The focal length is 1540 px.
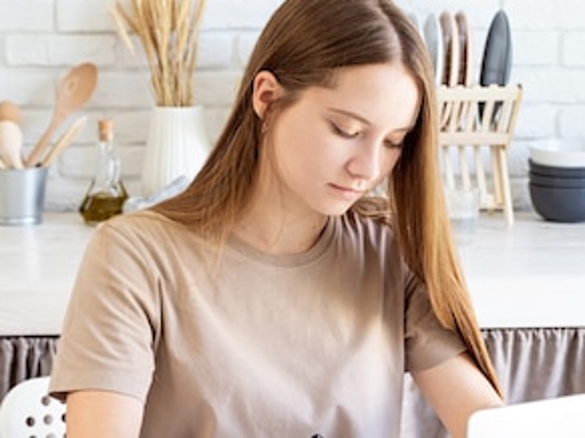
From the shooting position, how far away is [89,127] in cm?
338

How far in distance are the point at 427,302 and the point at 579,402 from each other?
78 centimetres

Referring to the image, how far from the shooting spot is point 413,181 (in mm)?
1941

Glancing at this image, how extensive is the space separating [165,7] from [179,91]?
180 millimetres

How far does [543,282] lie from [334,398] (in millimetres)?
907

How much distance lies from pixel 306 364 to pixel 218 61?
151 cm

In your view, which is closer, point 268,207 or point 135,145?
point 268,207

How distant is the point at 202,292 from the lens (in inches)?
75.6

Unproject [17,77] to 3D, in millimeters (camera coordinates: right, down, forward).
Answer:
(-587, -303, 3353)

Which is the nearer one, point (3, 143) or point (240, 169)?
point (240, 169)

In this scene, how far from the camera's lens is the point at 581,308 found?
109 inches

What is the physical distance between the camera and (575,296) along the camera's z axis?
2.77 metres

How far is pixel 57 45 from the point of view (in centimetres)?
334

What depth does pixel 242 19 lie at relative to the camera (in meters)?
3.34

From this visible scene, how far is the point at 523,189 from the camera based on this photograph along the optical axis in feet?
11.4

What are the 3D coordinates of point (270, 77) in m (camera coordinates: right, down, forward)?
(-0.03, -0.18, 1.92)

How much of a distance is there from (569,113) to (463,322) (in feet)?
5.11

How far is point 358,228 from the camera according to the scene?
2052 millimetres

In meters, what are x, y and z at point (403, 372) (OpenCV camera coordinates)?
(0.15, 0.20, 2.04)

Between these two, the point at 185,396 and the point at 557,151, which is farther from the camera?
the point at 557,151

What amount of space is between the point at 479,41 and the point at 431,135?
1517 millimetres
